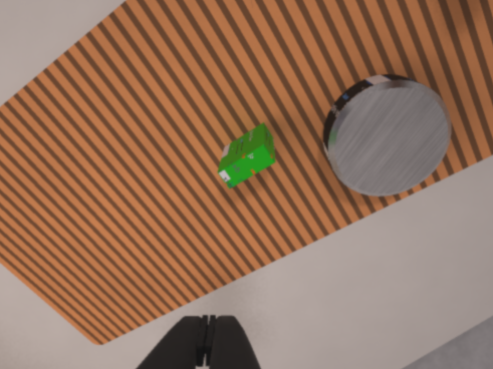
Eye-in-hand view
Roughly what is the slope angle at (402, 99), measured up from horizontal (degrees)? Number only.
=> 0
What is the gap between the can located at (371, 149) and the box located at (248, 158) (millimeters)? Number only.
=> 39
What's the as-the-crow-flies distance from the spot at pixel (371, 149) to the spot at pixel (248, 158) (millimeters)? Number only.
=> 89
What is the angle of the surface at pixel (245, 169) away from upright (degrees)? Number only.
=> 90
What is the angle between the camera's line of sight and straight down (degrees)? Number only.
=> 24
